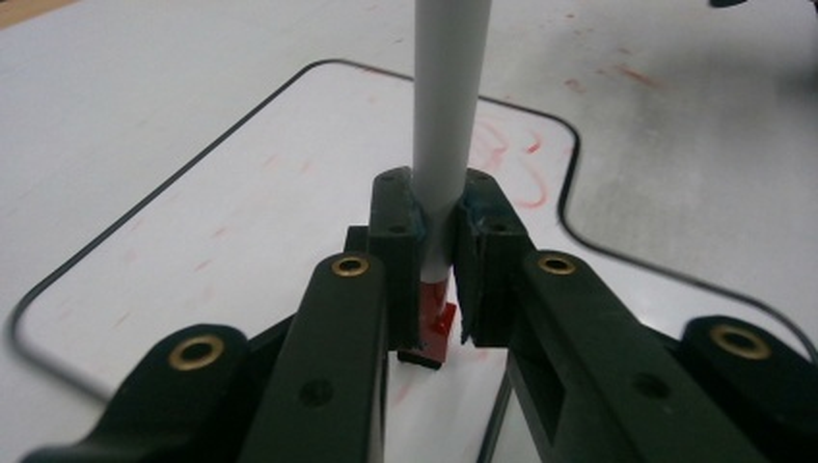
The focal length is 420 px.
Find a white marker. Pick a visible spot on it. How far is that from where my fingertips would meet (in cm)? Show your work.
Where the fingertips would meet: at (427, 213), depth ≈ 10.8 cm
White marker: at (450, 20), depth ≈ 7.0 cm
Forward = object depth - fingertip depth = 7.0 - 10.8 = -3.8 cm
Right of the fingertips ≈ 0.2 cm
Down from the fingertips ≈ -3.1 cm
Straight-line distance = √(forward² + right² + down²) = √((-3.8)² + 0.2² + (-3.1)²) = 4.9 cm
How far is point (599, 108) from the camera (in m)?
0.238
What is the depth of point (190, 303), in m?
0.143
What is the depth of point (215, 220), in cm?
16.8
